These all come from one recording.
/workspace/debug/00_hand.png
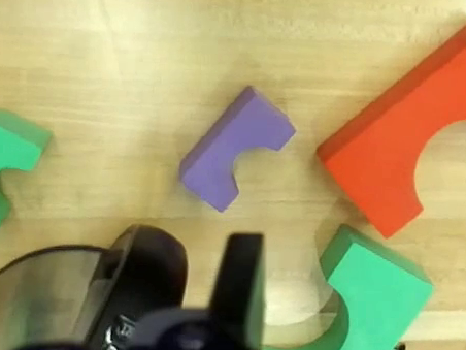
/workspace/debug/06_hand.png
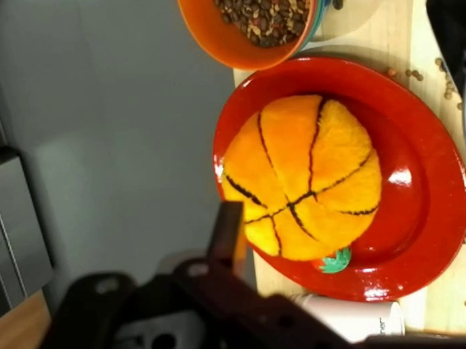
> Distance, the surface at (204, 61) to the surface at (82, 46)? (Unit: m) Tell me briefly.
Just about 0.584 m.
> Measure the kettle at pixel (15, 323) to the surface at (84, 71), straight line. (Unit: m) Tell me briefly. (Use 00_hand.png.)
It comes to 0.167 m.
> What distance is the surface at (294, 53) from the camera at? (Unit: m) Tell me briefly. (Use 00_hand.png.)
Around 0.527 m.
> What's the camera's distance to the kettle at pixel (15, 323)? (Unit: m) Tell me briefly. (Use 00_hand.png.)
Approximately 0.488 m.
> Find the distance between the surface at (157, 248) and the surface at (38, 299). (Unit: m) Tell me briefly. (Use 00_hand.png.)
That's roughly 0.124 m.
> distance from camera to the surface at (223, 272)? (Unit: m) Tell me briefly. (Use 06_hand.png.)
Depth: 0.115 m.
